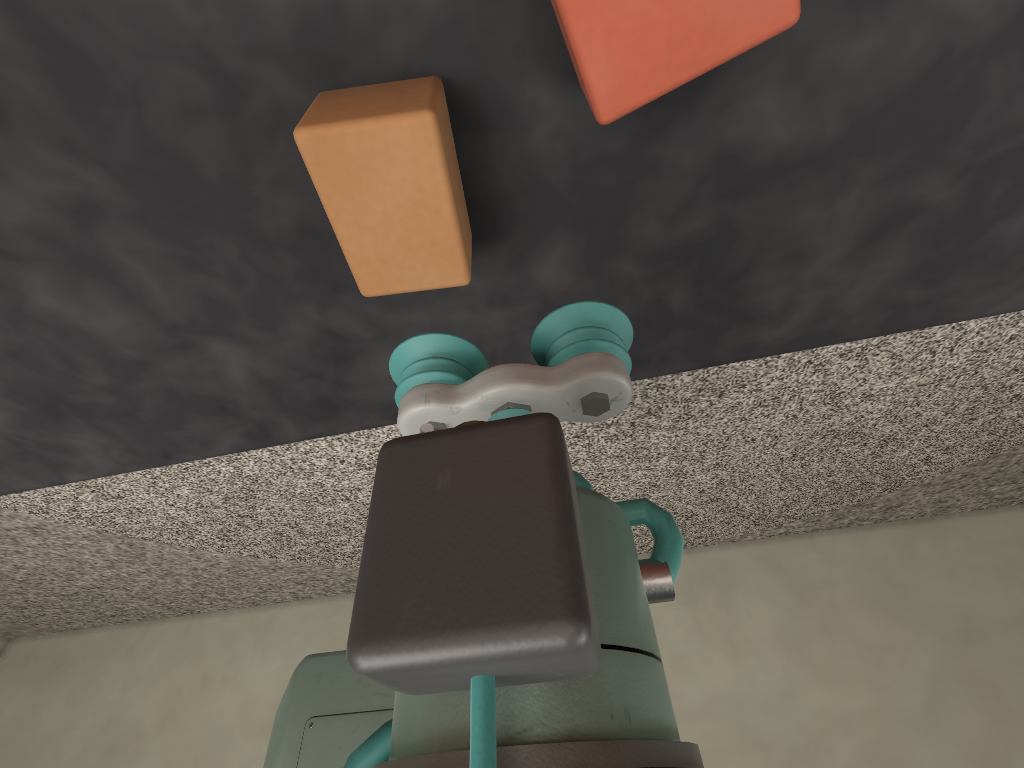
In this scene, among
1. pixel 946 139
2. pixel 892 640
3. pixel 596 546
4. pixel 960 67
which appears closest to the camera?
pixel 596 546

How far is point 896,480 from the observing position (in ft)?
7.137

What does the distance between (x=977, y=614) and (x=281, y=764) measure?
3025 millimetres

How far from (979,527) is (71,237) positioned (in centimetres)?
350.1

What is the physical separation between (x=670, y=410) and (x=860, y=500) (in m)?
1.380

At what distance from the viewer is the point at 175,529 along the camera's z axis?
218.9cm

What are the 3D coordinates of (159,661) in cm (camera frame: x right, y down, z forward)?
(-218.5, 172.0, 291.4)

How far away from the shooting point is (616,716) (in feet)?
0.231

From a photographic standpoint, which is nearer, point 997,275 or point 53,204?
point 53,204

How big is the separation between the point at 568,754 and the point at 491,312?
0.282 metres

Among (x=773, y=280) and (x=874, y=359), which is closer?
(x=773, y=280)

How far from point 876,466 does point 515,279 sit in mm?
2422

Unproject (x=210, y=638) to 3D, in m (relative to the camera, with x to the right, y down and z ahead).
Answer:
(-1.884, 1.590, 2.938)

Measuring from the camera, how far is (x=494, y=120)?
0.770 ft

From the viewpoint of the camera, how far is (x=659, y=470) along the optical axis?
2006 mm

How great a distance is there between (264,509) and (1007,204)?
2380 millimetres

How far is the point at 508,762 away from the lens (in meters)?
0.063

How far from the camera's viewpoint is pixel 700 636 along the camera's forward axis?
7.772ft

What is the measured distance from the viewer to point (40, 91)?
21.6cm

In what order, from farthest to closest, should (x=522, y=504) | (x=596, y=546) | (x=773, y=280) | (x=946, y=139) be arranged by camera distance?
1. (x=773, y=280)
2. (x=946, y=139)
3. (x=596, y=546)
4. (x=522, y=504)

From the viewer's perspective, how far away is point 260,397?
14.93 inches

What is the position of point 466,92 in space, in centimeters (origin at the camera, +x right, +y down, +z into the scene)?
(-2.2, -14.0, 22.5)

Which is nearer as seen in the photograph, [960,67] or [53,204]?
[960,67]
